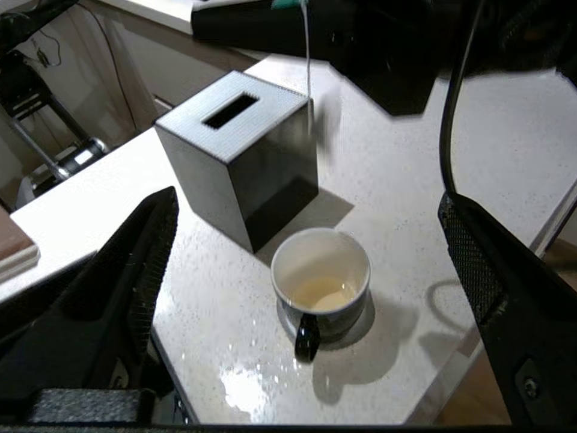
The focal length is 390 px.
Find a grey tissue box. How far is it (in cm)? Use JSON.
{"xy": [241, 151], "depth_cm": 38.9}
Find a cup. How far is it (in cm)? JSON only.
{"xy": [321, 265], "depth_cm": 40.3}
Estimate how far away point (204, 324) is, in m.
0.44
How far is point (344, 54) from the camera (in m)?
0.19
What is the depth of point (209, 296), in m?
0.46
